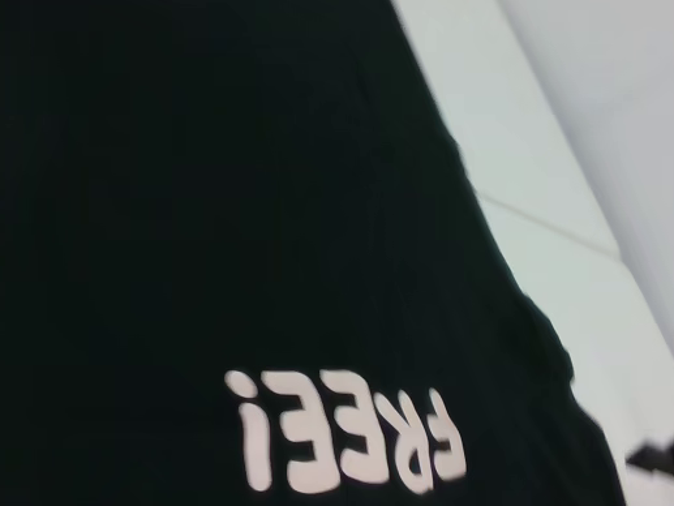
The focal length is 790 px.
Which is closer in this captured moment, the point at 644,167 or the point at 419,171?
the point at 419,171

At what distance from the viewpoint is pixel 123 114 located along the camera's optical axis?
1.142 ft

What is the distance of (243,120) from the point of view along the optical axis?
42.3 centimetres

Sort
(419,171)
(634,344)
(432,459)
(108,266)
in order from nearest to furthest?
(108,266) → (432,459) → (419,171) → (634,344)

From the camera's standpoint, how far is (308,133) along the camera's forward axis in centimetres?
47.1

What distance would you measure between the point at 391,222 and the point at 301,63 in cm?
11.8

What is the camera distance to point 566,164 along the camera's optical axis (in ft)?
3.005

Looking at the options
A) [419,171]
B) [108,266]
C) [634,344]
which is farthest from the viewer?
[634,344]

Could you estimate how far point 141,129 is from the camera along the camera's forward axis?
1.154ft

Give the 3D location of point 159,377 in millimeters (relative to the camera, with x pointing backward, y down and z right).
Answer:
(-289, 46, -65)

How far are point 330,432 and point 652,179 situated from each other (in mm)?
696

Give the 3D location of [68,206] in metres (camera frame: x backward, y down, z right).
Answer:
(-0.296, -0.017, -0.100)

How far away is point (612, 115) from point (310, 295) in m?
0.682

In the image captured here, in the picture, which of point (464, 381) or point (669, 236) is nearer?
point (464, 381)

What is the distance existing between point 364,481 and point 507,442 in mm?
150

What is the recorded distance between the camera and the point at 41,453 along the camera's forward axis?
0.239m

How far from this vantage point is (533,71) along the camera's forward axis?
3.300 ft

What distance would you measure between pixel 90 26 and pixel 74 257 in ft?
0.422

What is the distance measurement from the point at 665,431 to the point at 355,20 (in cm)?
46.3

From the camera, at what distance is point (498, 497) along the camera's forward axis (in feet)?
1.421

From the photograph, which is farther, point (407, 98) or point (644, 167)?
point (644, 167)

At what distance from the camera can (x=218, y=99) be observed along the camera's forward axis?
413 millimetres

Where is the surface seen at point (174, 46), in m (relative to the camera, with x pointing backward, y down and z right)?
(-0.405, -0.105, -0.083)
